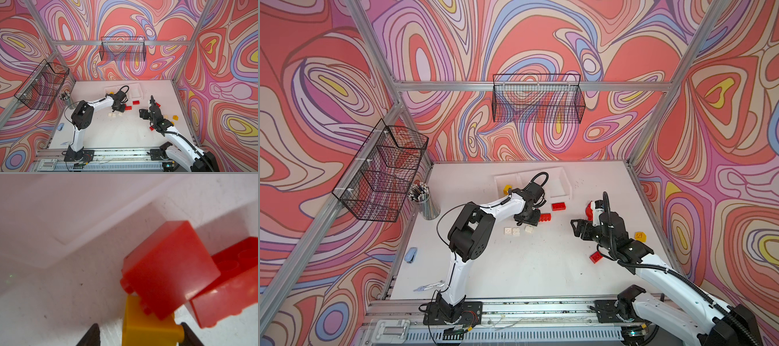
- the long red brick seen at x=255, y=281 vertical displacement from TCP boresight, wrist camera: up by 46 millimeters
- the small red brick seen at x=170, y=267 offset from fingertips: right by 17 millimeters, up by 54 millimeters and back by 6 millimeters
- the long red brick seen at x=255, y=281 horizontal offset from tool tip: right by 62 millimeters
